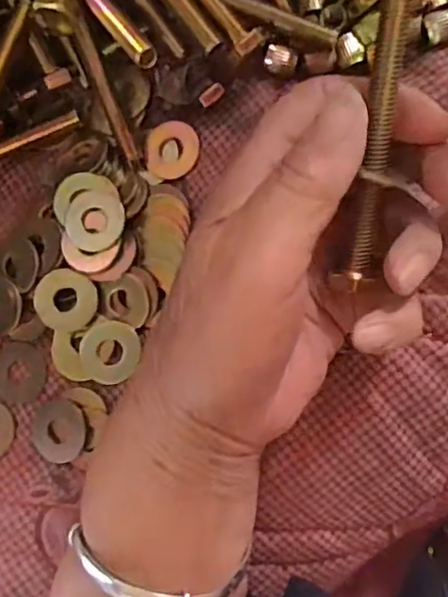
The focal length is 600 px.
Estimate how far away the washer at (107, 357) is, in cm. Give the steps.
Edge pixels: (109, 319), (109, 384)
Physical span ≈ 2.6 cm
Span in the image = 384 − 319 = 65 px
Distance from the camera = focal length × physical span / span in the image = 600 × 2.6 / 65 = 24.0 cm
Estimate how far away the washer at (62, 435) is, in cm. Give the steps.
Edge pixels: (59, 397), (59, 464)
Physical span ≈ 2.7 cm
Span in the image = 464 − 397 = 67 px
Distance from the camera = focal length × physical span / span in the image = 600 × 2.7 / 67 = 24.2 cm
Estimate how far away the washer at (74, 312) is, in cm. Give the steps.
Edge pixels: (33, 300), (98, 300)
Physical span ≈ 2.6 cm
Span in the image = 98 − 33 = 65 px
Distance from the camera = focal length × physical span / span in the image = 600 × 2.6 / 65 = 24.0 cm
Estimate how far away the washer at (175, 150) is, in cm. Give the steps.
Edge pixels: (172, 120), (172, 180)
Physical span ≈ 2.5 cm
Span in the image = 180 − 120 = 60 px
Distance from the camera = focal length × physical span / span in the image = 600 × 2.5 / 60 = 25.0 cm
